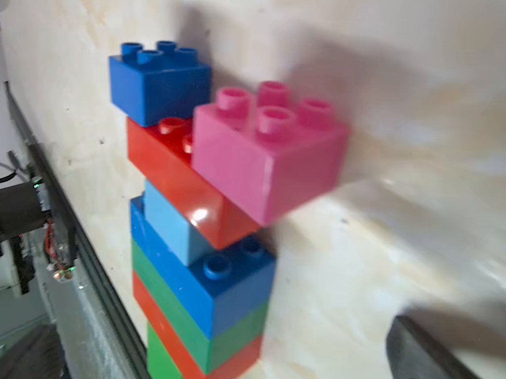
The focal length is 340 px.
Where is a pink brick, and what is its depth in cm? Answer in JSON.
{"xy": [270, 145], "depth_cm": 8.1}
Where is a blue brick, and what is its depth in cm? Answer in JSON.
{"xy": [159, 80], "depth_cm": 12.3}
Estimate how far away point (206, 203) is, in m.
0.104
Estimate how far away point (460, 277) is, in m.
0.081
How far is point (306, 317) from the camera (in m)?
0.126
